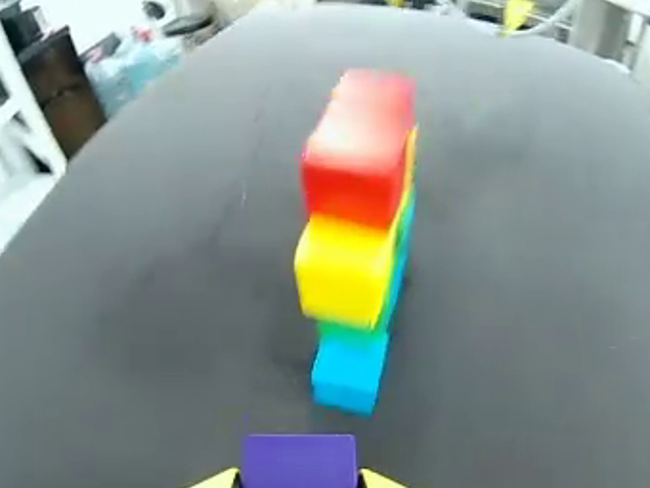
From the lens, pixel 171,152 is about thirty-five centimetres away.
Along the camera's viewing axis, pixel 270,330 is twenty-two centimetres out.
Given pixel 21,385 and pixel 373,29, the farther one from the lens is pixel 373,29.
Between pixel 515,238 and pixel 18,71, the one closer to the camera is pixel 515,238.
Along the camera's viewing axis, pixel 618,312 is twenty-two centimetres out.
